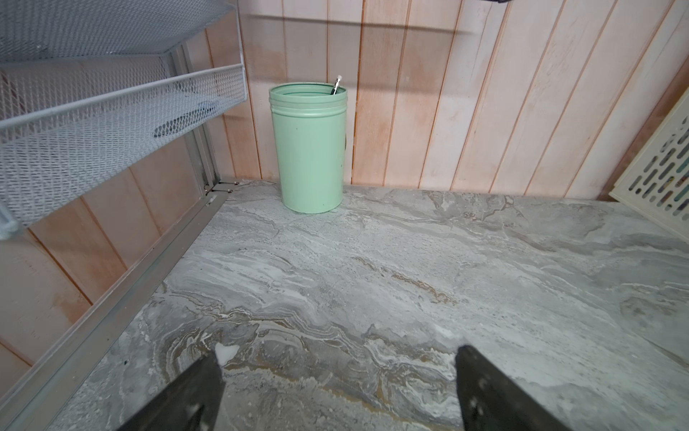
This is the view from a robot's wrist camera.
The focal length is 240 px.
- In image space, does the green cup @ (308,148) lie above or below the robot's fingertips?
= Above.
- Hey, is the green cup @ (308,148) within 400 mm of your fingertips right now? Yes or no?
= Yes.
